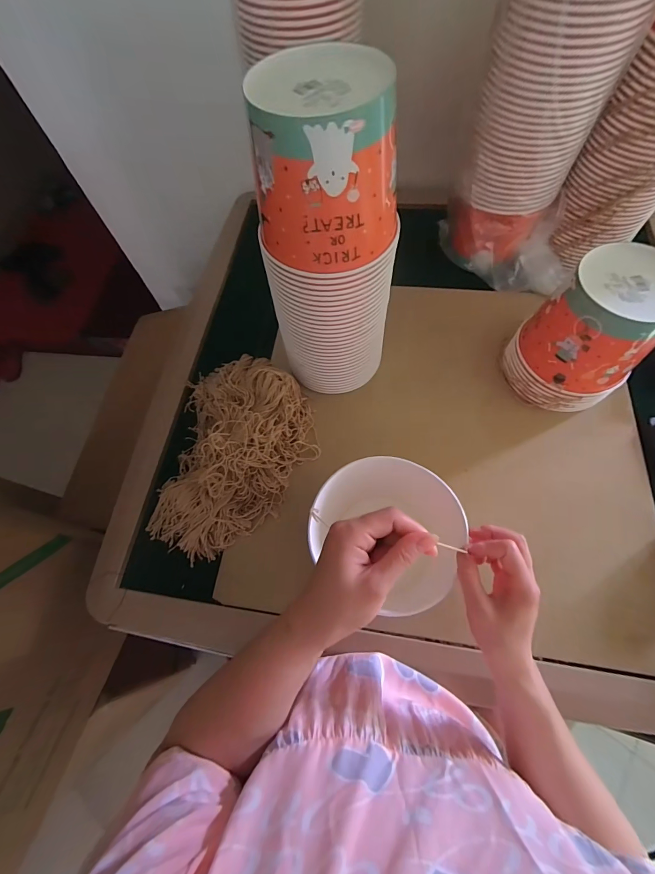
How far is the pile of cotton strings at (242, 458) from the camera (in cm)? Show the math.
Edge pixels: (285, 371), (154, 541)
Physical size ≈ 32.4 cm
Apparent size = sqrt((285 - 154)^2 + (541 - 371)^2) = 215 px
Focal length ≈ 350 px
Depth = focal length * physical size / apparent size = 350 * 32.4 / 215 = 52.7 cm
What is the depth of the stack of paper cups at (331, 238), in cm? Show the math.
Edge pixels: (320, 42), (329, 393)
Physical size ≈ 43.7 cm
Apparent size = sqrt((329 - 320)^2 + (393 - 42)^2) = 351 px
Depth = focal length * physical size / apparent size = 350 * 43.7 / 351 = 43.6 cm
